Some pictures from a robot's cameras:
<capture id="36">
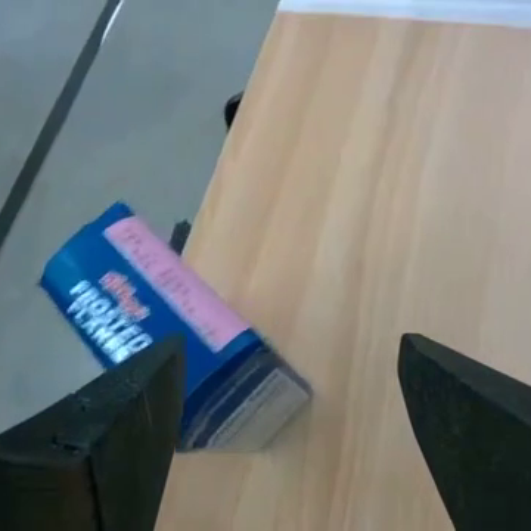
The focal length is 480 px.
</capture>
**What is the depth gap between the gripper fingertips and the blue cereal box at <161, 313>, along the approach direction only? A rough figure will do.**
Along where the gripper points, the separation between its tips and the blue cereal box at <161, 313> is 35 mm.

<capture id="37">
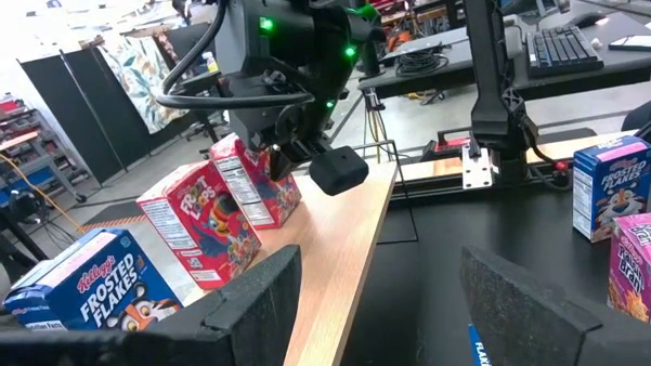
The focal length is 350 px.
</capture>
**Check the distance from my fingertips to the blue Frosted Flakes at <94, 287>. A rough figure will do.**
The Euclidean distance from the gripper fingertips to the blue Frosted Flakes at <94, 287> is 231 mm.

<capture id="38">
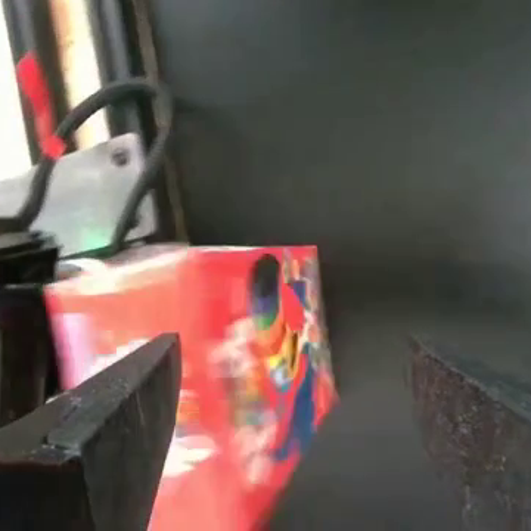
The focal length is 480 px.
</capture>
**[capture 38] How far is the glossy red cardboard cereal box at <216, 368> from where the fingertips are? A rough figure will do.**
The distance separating the glossy red cardboard cereal box at <216, 368> from the fingertips is 26 mm.

